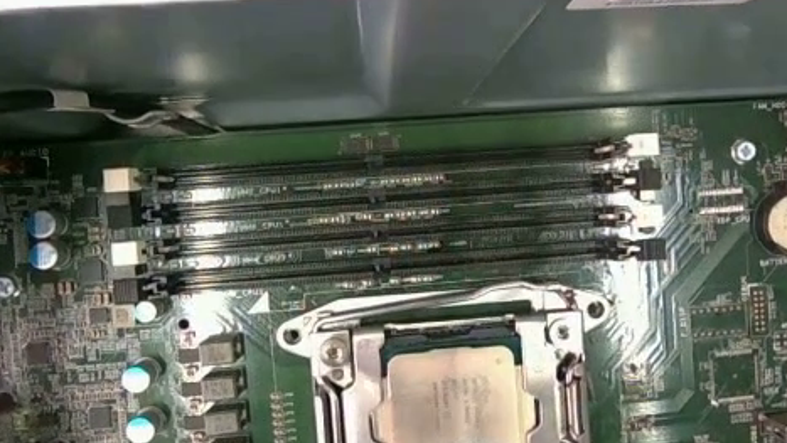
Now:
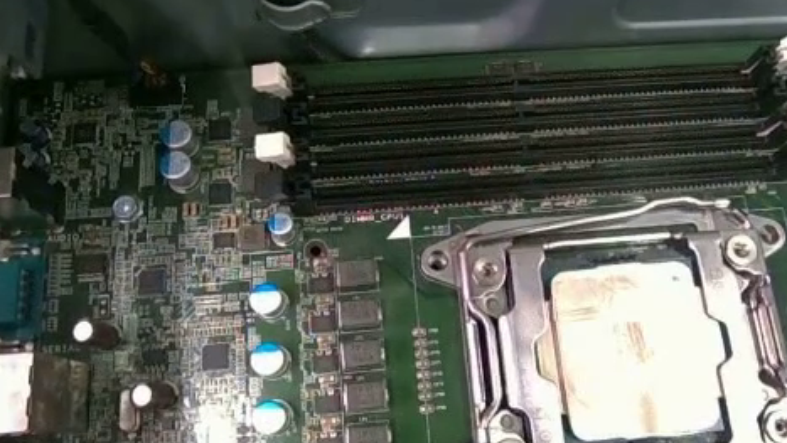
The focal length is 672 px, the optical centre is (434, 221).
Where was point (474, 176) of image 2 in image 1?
[328, 255]
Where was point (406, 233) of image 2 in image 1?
[265, 308]
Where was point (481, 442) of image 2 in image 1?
out of view
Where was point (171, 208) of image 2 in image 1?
[47, 284]
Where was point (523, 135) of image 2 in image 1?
[374, 219]
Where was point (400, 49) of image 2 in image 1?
[260, 121]
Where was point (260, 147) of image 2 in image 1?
[116, 255]
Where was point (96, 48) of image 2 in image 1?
out of view
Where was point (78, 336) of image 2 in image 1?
out of view
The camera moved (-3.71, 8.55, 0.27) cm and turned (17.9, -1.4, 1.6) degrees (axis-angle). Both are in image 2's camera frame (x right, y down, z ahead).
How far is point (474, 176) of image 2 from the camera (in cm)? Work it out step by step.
Same point in image 1: (328, 255)
Lens distortion: small
With the camera's turn undone = (328, 255) rotated by (-17.9, 1.4, -1.6) degrees = (342, 479)
Disparity in y = 479 - 176 = 303 px
Pixels from centre = 479 - 221 = 258 px
Depth = (focal length · move down - pixels from centre · move ahead) / disparity = (672 · 8.55 - 258 · 0.27) / 303 = (5745.6 - 69.66) / 303 = 5675.94 / 303 = 18.7 cm
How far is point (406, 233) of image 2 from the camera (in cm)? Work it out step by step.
Same point in image 1: (265, 308)
Lens distortion: small
With the camera's turn undone = (265, 308) rotated by (-17.9, 1.4, -1.6) degrees = (273, 542)
Disparity in y = 542 - 233 = 309 px
Pixels from centre = 542 - 221 = 321 px
Depth = (focal length · move down - pixels from centre · move ahead) / disparity = (672 · 8.55 - 321 · 0.27) / 309 = (5745.6 - 86.67) / 309 = 5658.93 / 309 = 18.3 cm
